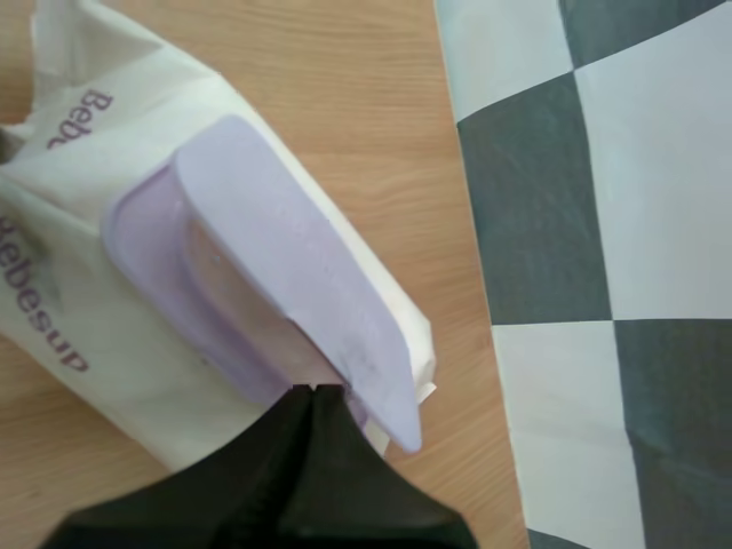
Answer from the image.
point (451, 315) depth from viewpoint (cm): 31
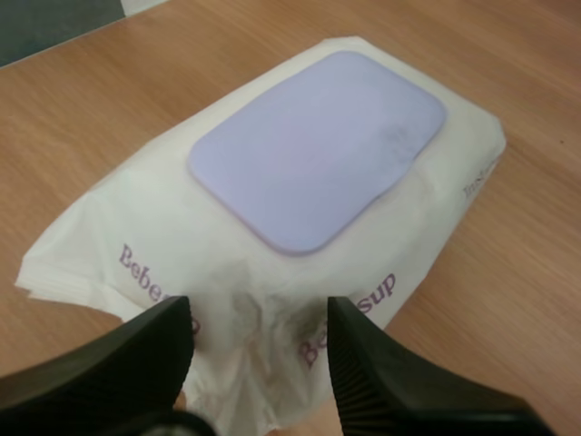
point (392, 260) depth from viewpoint (cm): 14
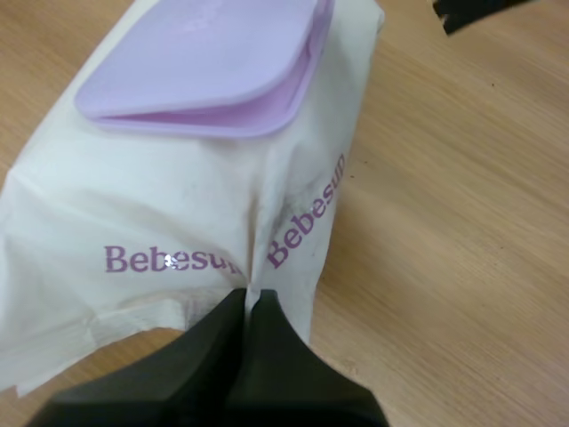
the table at pixel (462, 223) depth from viewpoint (cm): 21
